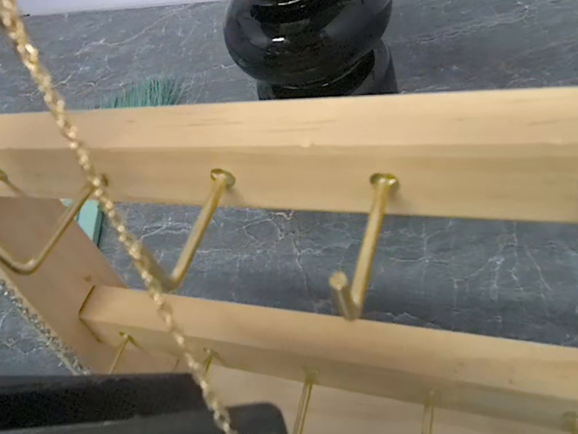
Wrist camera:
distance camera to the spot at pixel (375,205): 12.3 centimetres
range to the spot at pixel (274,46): 31.5 centimetres
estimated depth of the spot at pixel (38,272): 20.6 centimetres
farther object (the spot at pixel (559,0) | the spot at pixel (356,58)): The spot at pixel (559,0)
